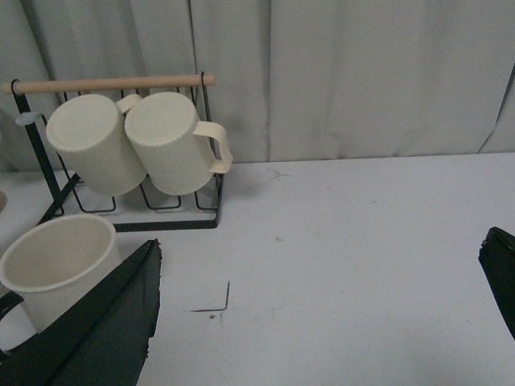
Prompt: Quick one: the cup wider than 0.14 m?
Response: No

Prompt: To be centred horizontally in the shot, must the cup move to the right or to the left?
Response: Right

